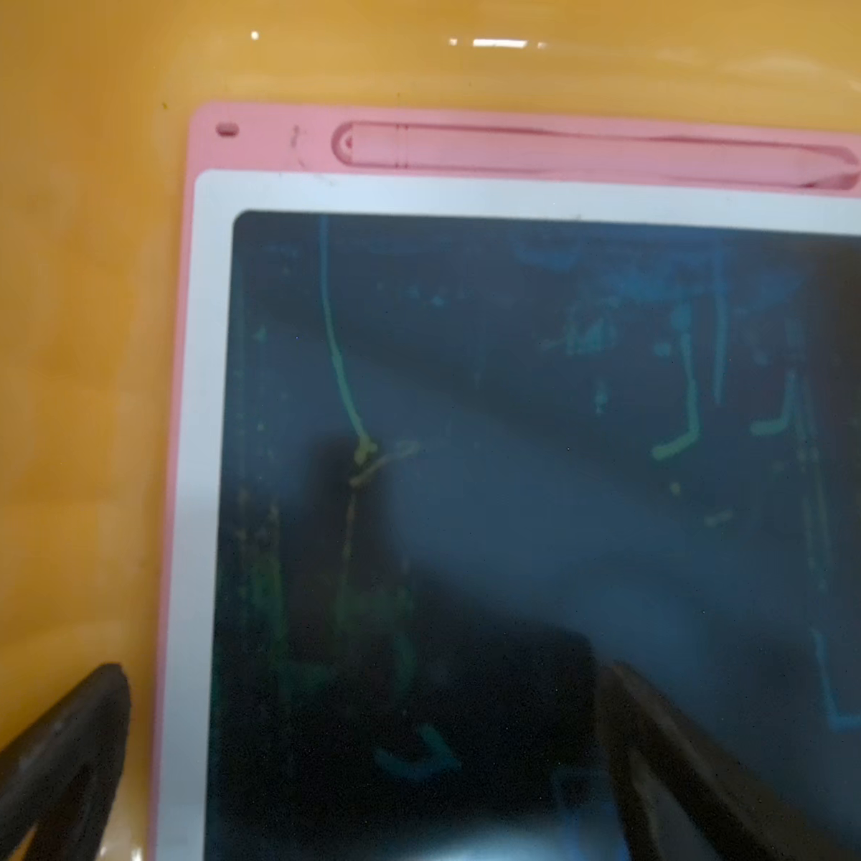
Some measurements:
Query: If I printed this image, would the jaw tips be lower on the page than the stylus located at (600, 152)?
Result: yes
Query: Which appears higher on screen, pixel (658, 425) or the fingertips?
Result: pixel (658, 425)
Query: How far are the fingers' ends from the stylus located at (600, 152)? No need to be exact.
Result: approximately 12 cm
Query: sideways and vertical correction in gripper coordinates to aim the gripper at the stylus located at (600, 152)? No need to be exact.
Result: 5 cm to the right / 9 cm up
